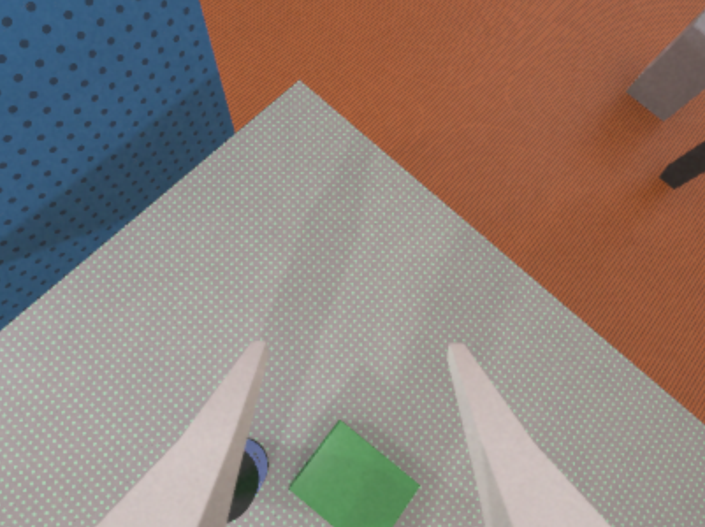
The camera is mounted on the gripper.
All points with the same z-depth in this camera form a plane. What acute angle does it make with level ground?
roughly 19 deg

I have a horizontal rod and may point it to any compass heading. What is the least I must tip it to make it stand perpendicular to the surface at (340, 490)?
roughly 90 deg

